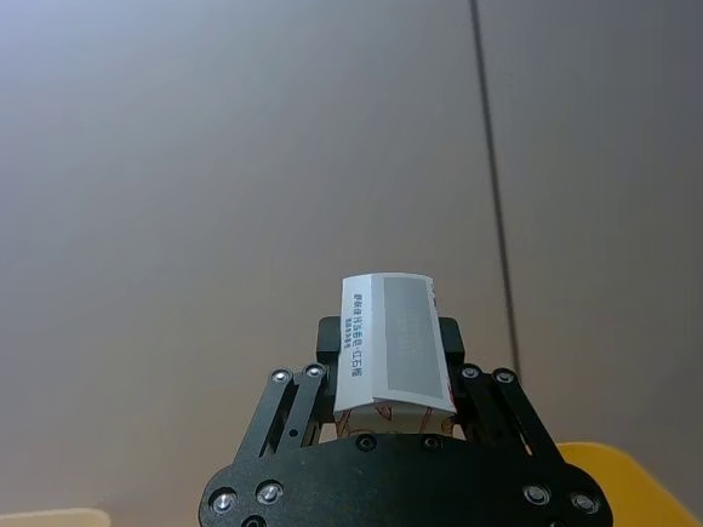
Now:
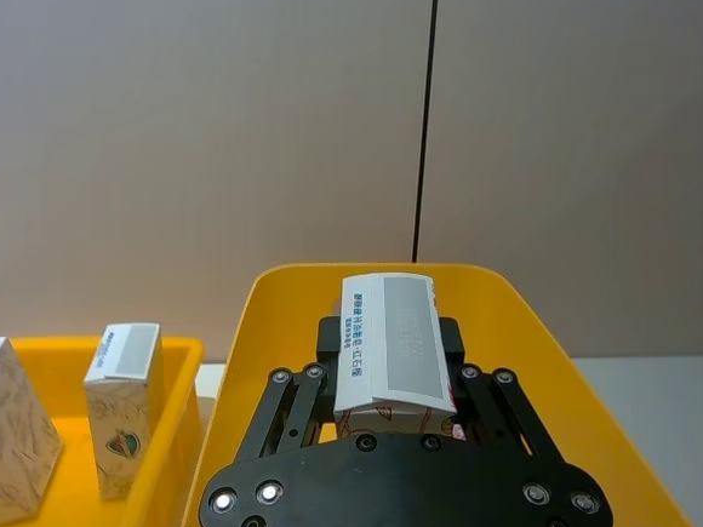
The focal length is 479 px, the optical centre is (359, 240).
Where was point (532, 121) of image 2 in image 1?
[610, 292]
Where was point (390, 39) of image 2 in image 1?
[466, 244]
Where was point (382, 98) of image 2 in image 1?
[467, 293]
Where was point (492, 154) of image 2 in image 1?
[580, 327]
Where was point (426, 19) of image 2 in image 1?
[493, 224]
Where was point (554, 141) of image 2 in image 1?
[637, 307]
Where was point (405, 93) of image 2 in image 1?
[487, 286]
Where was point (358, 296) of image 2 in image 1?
moved
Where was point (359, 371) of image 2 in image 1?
moved
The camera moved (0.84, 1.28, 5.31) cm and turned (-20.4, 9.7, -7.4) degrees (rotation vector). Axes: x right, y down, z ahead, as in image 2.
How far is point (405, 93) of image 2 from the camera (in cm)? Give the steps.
Match in image 1: (487, 286)
Lens distortion: small
With the camera's turn undone = (487, 286) rotated by (20.4, -9.7, 7.4) degrees = (409, 125)
Disparity in y = 125 - 93 = 32 px
Pixels from centre = 125 - 240 = -115 px
Depth = (focal length × move down - pixels from centre × move ahead) / disparity = (479 × 1.28 - (-115) × 5.31) / 32 = (613.12 - (-610.65)) / 32 = 1223.77 / 32 = 38.2 cm
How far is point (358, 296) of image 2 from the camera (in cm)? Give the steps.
Match in image 1: it moved, so can't triangulate
Estimated depth ≈ 16.8 cm
